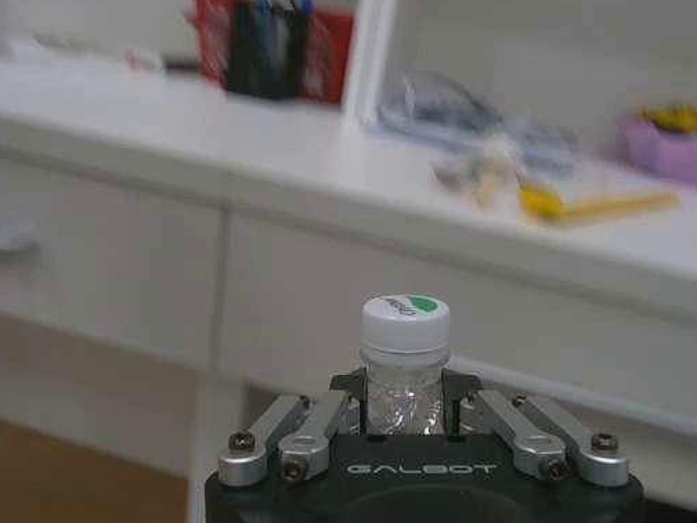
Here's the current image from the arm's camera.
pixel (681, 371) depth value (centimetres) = 33.8
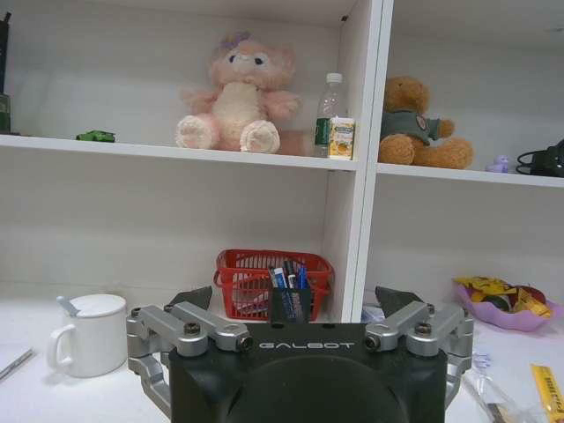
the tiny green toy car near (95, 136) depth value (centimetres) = 64.0
